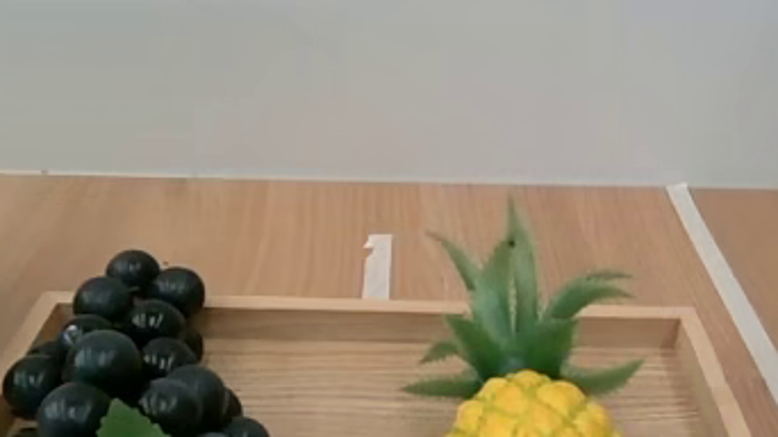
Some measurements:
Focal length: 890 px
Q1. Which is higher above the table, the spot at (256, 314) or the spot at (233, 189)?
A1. the spot at (256, 314)

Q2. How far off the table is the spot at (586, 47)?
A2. 78 millimeters

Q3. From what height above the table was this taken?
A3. 225 millimeters

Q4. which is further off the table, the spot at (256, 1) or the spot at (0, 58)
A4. the spot at (256, 1)

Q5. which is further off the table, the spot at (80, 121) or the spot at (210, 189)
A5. the spot at (80, 121)

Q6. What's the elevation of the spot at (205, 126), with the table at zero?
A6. 29 millimeters

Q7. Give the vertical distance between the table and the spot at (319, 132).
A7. 27 millimeters

